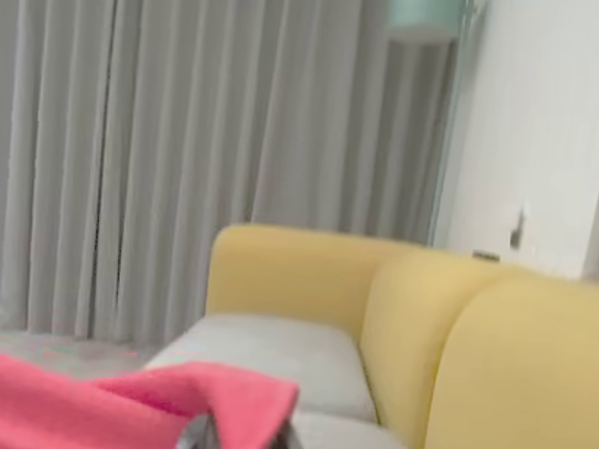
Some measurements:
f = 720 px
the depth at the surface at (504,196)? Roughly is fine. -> 2.3 m
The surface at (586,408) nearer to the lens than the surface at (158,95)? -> yes
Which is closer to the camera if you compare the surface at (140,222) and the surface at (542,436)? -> the surface at (542,436)
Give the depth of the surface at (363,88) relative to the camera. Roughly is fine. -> 3.6 m
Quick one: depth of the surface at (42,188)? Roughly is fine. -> 3.5 m
